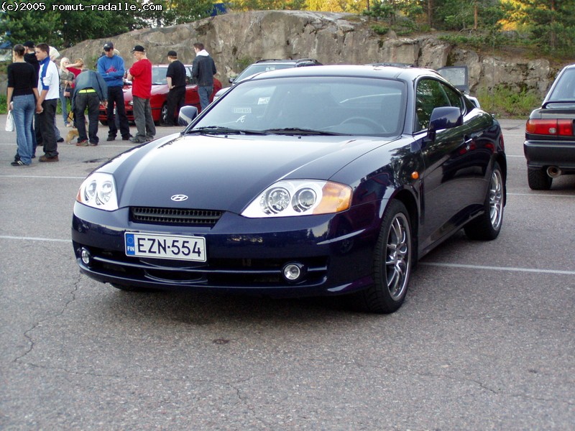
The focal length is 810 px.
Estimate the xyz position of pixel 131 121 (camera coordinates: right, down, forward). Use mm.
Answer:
(-3951, -2389, 20391)

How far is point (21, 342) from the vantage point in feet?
13.8

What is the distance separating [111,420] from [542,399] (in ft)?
5.91

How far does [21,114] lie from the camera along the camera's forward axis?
1199 centimetres

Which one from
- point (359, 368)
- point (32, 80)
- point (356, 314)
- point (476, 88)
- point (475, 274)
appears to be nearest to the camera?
point (359, 368)

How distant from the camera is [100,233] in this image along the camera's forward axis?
14.5ft

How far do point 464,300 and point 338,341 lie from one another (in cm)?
114

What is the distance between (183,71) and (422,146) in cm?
1373

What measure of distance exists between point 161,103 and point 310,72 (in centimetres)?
1456

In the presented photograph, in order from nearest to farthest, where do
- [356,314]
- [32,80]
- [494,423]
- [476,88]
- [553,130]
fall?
[494,423], [356,314], [553,130], [32,80], [476,88]

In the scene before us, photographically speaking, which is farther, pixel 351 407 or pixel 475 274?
pixel 475 274

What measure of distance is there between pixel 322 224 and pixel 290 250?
215 millimetres

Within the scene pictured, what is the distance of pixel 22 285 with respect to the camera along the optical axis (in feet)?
17.6

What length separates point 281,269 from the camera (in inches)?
165

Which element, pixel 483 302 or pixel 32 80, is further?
pixel 32 80

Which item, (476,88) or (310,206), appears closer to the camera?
(310,206)

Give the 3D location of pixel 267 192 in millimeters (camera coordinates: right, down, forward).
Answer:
(-104, -120, 4262)

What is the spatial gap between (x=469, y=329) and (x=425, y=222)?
3.35ft

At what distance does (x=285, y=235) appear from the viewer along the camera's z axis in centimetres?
412

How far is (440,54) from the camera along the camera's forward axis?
2661 cm

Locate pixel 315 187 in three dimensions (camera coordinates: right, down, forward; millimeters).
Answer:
(151, -147, 4281)

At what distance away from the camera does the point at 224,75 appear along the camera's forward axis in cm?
3078

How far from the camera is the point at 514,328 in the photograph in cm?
441
